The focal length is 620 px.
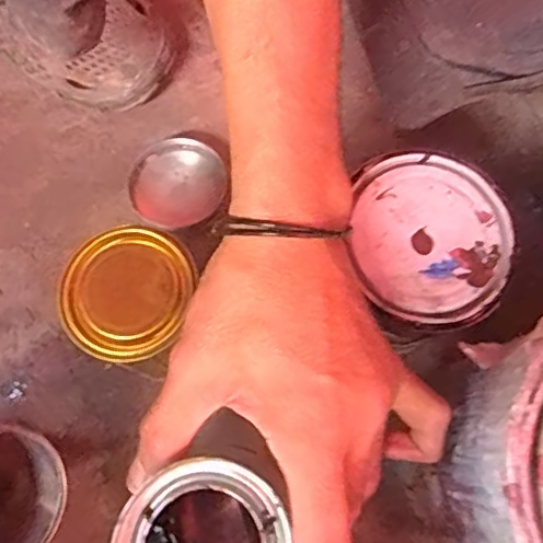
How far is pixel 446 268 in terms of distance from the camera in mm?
327

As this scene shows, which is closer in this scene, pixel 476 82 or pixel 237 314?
pixel 237 314

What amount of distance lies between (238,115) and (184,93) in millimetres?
262

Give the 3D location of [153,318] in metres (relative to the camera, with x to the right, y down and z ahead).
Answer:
(-0.060, 0.023, 0.323)

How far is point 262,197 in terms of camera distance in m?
0.257

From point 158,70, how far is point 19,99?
0.402 feet

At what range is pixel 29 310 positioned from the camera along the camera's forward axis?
460mm

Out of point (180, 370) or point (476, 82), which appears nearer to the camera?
point (180, 370)

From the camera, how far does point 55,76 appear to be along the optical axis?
1.556ft

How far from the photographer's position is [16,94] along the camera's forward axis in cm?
50.4

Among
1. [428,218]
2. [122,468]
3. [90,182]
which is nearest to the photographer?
[428,218]

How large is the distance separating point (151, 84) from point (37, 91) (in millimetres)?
102

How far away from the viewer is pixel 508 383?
0.266 meters

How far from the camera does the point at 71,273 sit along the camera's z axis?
33.0cm

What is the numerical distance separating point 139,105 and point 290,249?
0.293 meters

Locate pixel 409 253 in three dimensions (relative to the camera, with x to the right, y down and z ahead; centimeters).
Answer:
(7.5, -1.0, 33.1)

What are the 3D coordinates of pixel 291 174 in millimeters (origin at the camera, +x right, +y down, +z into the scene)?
(9, -41, 256)

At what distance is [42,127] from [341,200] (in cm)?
32.0

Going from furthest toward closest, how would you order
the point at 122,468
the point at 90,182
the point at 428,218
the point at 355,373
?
1. the point at 90,182
2. the point at 122,468
3. the point at 428,218
4. the point at 355,373

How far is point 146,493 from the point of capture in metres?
0.266

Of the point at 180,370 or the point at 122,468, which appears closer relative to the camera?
the point at 180,370

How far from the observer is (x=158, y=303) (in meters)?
0.324

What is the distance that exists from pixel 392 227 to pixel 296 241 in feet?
0.316
